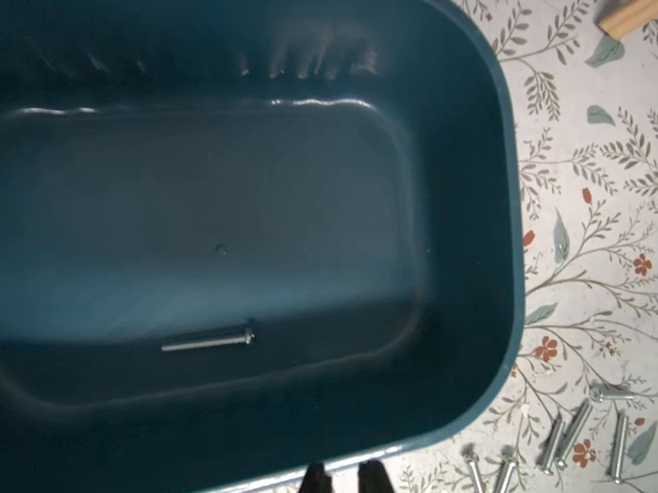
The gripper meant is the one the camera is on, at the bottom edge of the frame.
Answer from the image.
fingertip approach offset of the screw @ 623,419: 10.4 centimetres
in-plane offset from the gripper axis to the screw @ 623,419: 18.7 centimetres to the right, 9.1 centimetres down
